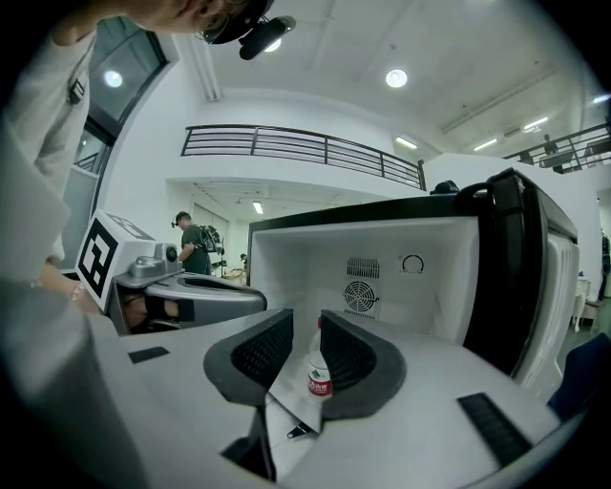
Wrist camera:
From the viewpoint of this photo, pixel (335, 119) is 3.0 m away.
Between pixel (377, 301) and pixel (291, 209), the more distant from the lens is pixel (291, 209).
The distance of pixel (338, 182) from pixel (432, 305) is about 2.7 m.
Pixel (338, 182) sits 2.6 m from the camera.
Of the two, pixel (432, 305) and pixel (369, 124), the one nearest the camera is pixel (432, 305).
